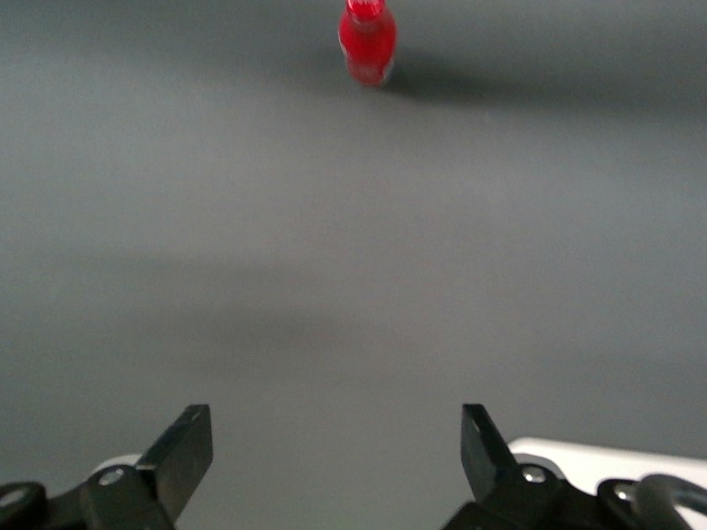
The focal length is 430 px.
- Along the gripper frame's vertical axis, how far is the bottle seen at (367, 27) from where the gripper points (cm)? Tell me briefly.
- Just 21.7 cm up.
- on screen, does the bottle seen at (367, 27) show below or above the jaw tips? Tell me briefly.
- In the picture, the bottle seen at (367, 27) is above the jaw tips.
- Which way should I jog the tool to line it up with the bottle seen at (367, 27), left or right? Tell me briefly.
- My answer: right.
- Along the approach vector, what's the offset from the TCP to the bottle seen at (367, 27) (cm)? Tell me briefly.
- Still 20.7 cm.
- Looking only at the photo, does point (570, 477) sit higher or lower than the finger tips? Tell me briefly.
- In the photo, point (570, 477) appears lower than the finger tips.
